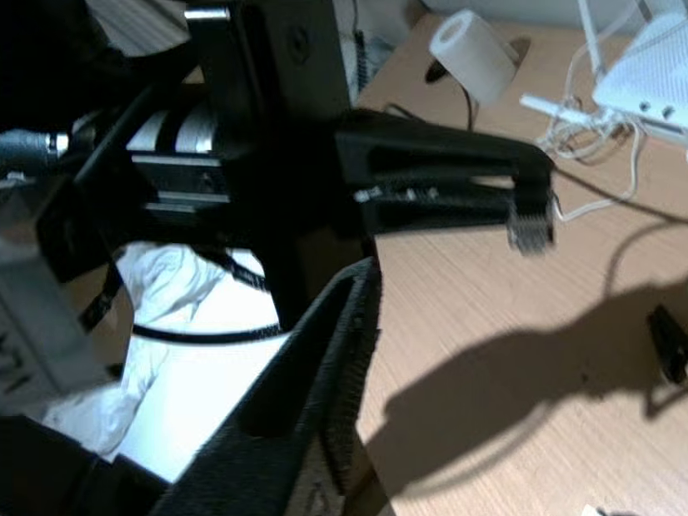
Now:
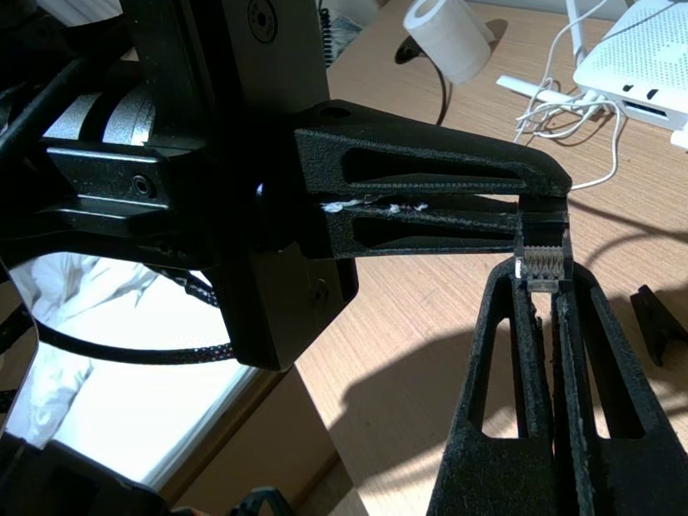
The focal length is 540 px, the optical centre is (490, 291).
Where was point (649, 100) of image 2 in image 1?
[665, 118]
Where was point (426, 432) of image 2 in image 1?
[454, 446]
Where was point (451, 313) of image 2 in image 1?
[476, 329]
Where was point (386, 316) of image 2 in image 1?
[418, 335]
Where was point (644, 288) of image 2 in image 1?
[660, 308]
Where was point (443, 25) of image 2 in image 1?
[468, 47]
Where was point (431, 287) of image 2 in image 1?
[458, 305]
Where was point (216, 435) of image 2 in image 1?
hidden
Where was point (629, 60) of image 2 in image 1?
[646, 78]
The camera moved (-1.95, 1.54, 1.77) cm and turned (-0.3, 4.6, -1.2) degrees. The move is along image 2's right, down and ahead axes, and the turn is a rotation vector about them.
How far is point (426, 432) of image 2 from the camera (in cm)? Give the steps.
Same point in image 1: (454, 446)
Lens distortion: small
Without the rotation = (454, 446) rotated by (0.3, -4.6, 1.2) degrees = (407, 443)
Parallax in x = 407 - 426 = -19 px
Pixels from centre = 407 - 490 = -83 px
Depth = (focal length · move right - pixels from centre · move ahead) / parallax = (540 · (-1.95) - (-83) · 1.77) / (-19) = (-1053 - (-146.91)) / (-19) = -906.09 / (-19) = 47.7 cm
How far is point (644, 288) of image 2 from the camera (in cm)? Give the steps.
Same point in image 1: (660, 308)
Lens distortion: small
Without the rotation = (660, 308) rotated by (0.3, -4.6, 1.2) degrees = (613, 308)
Parallax in x = 613 - 644 = -31 px
Pixels from centre = 613 - 490 = 123 px
Depth = (focal length · move right - pixels from centre · move ahead) / parallax = (540 · (-1.95) - 123 · 1.77) / (-31) = (-1053 - 217.71) / (-31) = -1270.71 / (-31) = 41.0 cm
